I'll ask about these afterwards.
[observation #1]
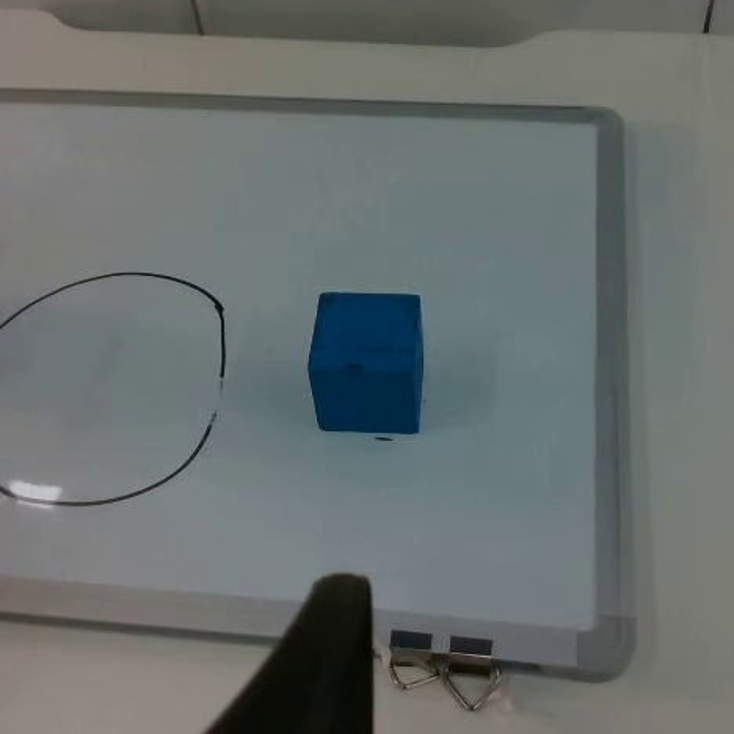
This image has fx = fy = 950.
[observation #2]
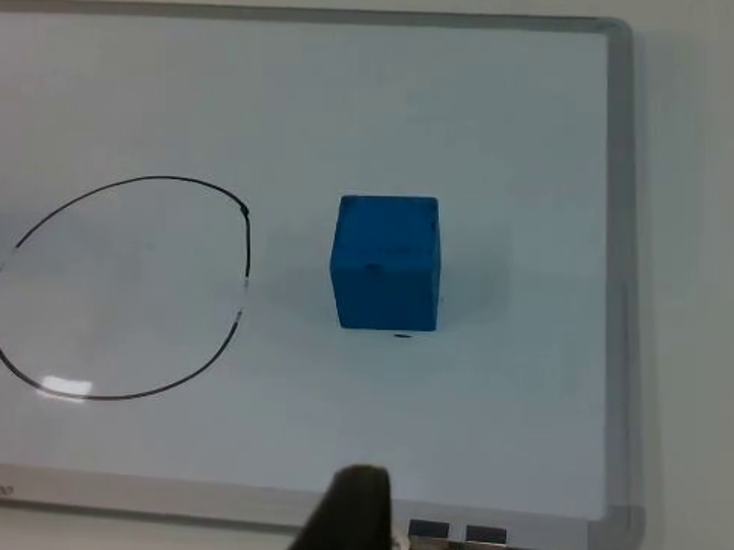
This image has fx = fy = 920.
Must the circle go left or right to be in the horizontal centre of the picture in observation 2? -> Right
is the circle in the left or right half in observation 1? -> Left
